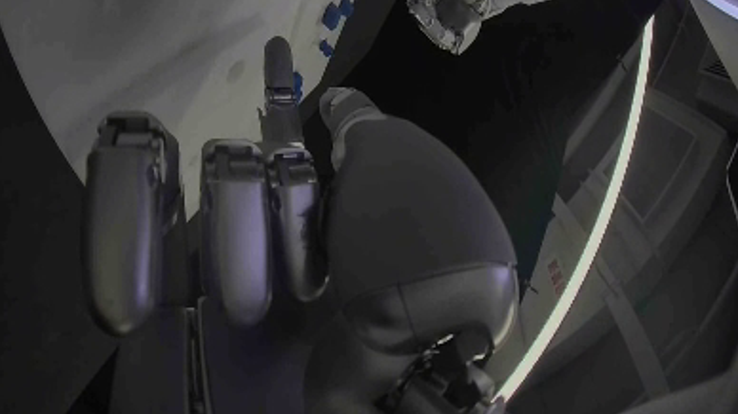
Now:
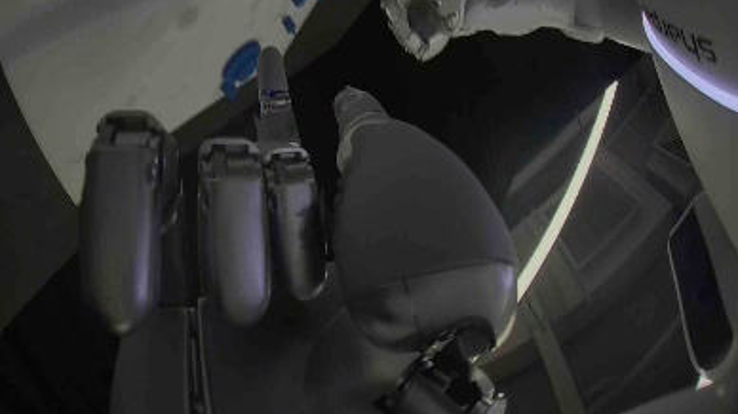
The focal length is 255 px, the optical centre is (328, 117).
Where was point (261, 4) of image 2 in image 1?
[297, 37]
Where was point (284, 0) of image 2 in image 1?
[318, 27]
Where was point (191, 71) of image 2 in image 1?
[242, 118]
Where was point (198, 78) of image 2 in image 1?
[249, 122]
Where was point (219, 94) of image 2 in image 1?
hidden
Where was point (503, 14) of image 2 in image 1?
out of view
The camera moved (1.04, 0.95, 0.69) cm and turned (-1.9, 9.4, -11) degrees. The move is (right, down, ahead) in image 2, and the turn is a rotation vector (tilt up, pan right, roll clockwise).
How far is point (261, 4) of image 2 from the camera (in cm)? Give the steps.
Match in image 1: (297, 37)
Lens distortion: too large to triangulate
Estimated depth ≈ 27.6 cm
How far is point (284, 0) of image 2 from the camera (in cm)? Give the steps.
Match in image 1: (318, 27)
Lens distortion: too large to triangulate
Estimated depth ≈ 31.1 cm
